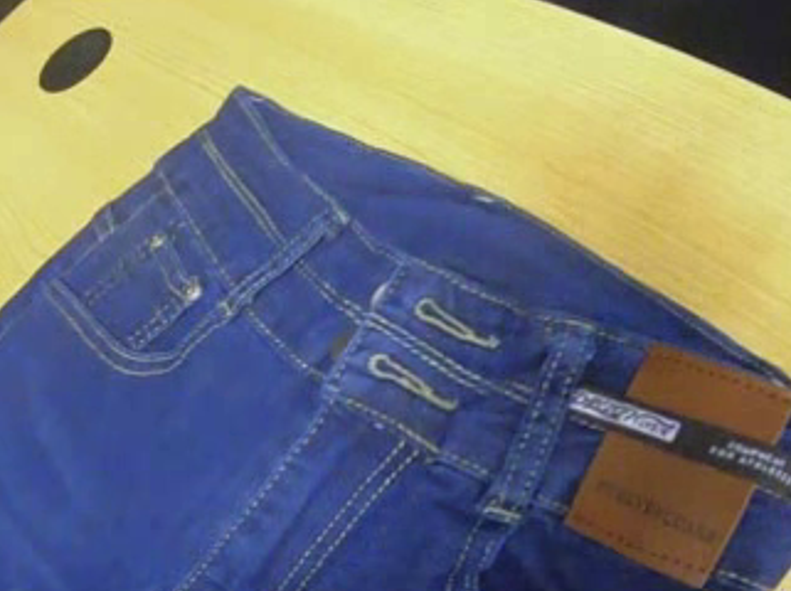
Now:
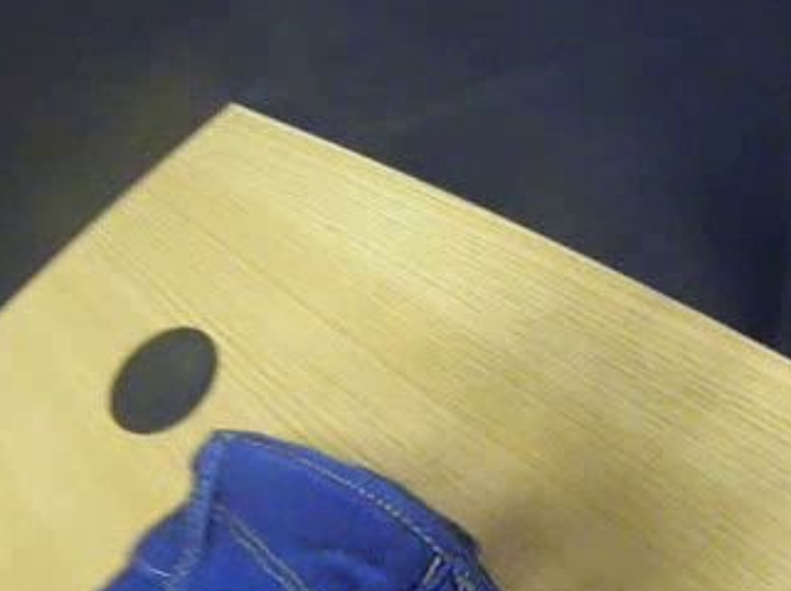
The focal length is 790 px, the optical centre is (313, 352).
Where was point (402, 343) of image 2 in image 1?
[237, 3]
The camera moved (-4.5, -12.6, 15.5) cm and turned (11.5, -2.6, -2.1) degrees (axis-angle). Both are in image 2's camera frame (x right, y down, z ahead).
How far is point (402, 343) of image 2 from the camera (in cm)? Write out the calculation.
Same point in image 1: (237, 3)
Lens distortion: too large to triangulate
Depth by eye ≈ 25.7 cm
